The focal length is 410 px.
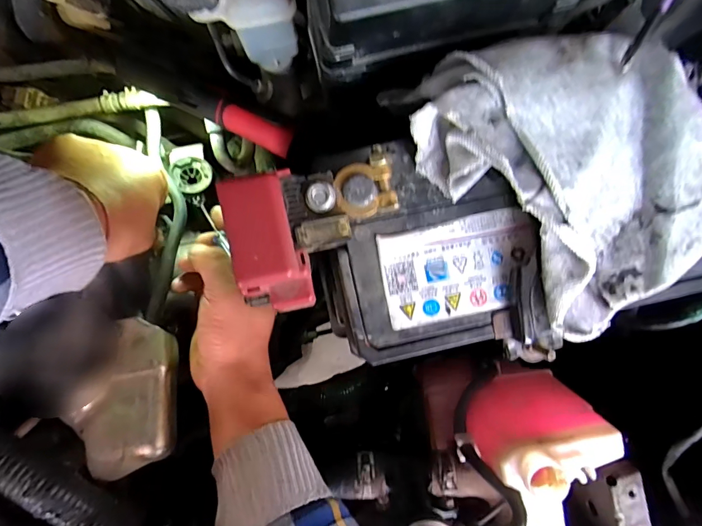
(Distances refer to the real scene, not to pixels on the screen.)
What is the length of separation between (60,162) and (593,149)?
0.323 metres

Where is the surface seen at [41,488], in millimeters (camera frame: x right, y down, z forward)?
(-191, 139, 255)

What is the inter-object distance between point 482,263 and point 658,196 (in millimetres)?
95

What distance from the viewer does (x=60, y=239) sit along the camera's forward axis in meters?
0.222

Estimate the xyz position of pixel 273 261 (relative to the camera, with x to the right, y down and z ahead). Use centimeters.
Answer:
(-3.6, -0.1, 19.2)

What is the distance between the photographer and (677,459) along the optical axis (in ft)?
1.173

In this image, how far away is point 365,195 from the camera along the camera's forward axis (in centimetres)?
21.4

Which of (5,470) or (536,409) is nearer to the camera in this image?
(5,470)

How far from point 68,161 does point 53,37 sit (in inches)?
7.91

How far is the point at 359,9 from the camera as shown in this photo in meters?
0.180

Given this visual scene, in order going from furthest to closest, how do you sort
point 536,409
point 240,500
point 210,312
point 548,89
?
point 536,409 > point 210,312 > point 240,500 > point 548,89

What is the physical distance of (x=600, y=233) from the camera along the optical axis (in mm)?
222

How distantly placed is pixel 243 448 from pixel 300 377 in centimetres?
75.9

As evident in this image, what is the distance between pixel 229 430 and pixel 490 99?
0.273 metres

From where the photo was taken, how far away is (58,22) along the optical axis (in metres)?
0.388

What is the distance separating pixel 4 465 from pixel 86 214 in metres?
0.165

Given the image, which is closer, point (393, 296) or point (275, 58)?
point (393, 296)

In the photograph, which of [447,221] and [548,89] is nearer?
[548,89]

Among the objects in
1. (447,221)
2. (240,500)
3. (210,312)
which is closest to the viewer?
(447,221)

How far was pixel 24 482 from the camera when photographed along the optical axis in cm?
25.3

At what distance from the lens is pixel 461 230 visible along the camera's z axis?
0.237m

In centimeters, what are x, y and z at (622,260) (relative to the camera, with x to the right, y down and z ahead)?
(15.0, -0.1, 22.4)

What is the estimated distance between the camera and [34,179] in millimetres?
224
